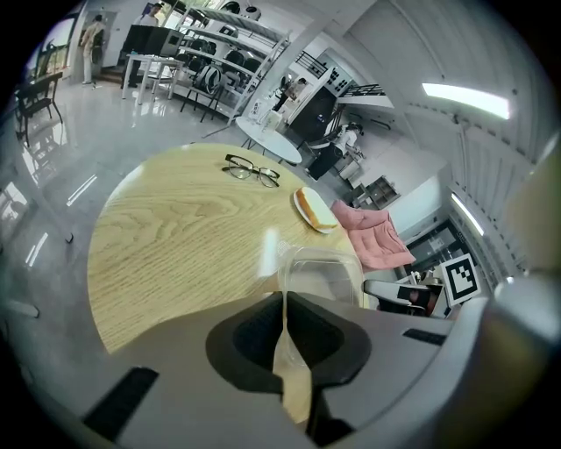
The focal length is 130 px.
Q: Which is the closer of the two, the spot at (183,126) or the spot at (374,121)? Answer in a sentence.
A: Out of the spot at (183,126) and the spot at (374,121), closest to the camera is the spot at (183,126).
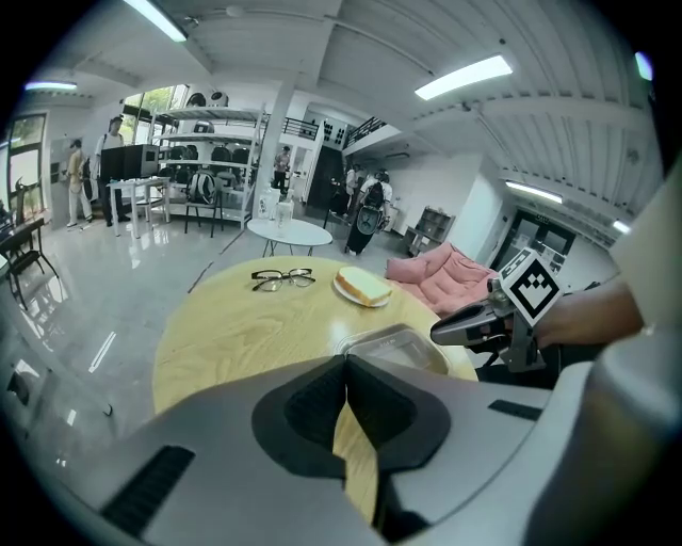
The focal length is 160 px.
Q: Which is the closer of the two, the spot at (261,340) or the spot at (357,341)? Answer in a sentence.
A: Out of the spot at (261,340) and the spot at (357,341), closest to the camera is the spot at (261,340).
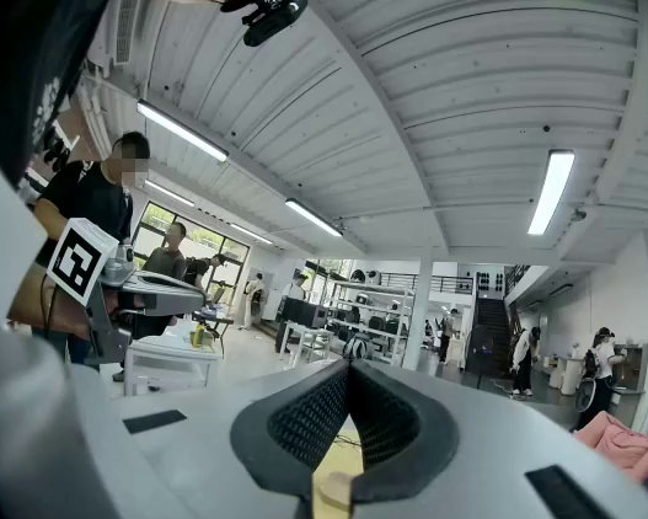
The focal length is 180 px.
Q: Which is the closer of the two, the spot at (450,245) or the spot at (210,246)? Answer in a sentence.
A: Out of the spot at (450,245) and the spot at (210,246), closest to the camera is the spot at (450,245).
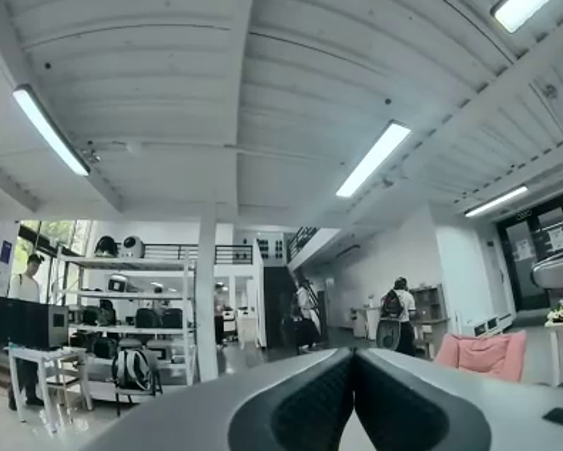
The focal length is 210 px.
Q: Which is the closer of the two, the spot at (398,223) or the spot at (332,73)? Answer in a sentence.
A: Out of the spot at (398,223) and the spot at (332,73), closest to the camera is the spot at (332,73).
